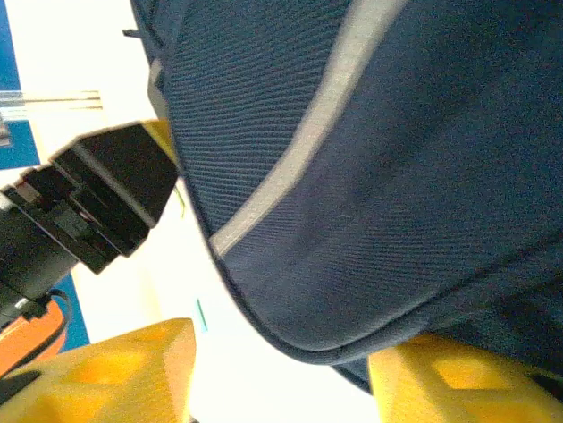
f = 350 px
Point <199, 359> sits 54 centimetres from the camera.
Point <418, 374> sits 6 centimetres from the camera.
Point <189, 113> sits 14 centimetres from the camera.
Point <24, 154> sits 67 centimetres from the camera.
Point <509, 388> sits 6 centimetres from the camera.
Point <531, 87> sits 7 centimetres from the camera.
